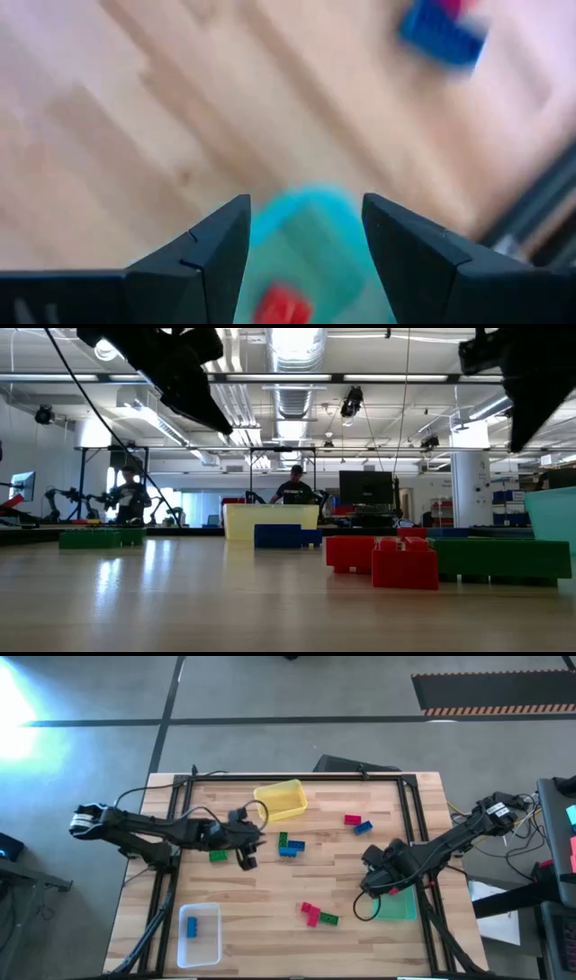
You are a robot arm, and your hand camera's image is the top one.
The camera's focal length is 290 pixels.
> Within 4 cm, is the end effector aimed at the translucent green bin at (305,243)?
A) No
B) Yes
A
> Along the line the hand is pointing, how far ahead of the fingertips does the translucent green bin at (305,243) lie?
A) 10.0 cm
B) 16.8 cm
A
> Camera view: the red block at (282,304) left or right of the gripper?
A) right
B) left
B
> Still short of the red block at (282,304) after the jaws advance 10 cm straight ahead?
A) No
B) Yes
A
